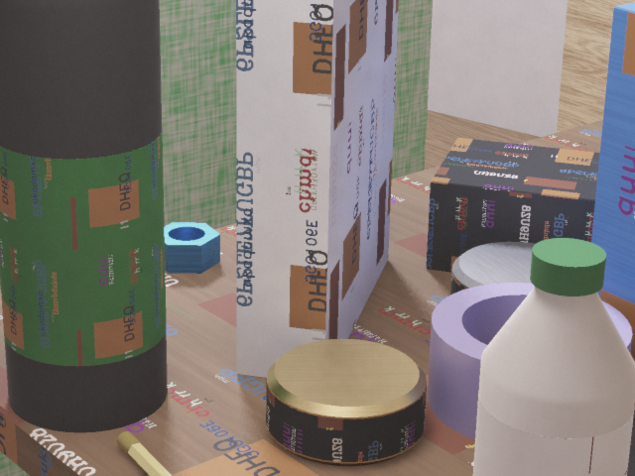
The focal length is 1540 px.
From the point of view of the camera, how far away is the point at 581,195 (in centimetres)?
98.3

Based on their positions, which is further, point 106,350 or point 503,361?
point 106,350

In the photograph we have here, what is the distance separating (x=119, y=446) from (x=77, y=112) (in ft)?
0.592

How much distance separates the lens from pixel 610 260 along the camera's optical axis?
866mm

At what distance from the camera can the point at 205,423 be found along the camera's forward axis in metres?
0.831

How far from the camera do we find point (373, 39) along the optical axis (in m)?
0.903

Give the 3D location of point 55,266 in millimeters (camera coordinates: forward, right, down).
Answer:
(782, -134, 14)

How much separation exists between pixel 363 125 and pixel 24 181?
22.2 centimetres

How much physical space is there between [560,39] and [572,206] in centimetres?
302.1

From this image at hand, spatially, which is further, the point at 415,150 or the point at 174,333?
the point at 415,150

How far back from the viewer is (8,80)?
0.754 meters

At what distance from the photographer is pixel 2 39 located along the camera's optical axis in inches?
29.42

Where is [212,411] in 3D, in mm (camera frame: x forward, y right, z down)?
(844, -57, 95)

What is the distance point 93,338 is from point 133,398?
0.148ft

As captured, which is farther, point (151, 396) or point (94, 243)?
point (151, 396)

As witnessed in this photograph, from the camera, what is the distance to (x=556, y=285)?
2.028ft

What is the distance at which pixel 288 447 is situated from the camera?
79.9 cm
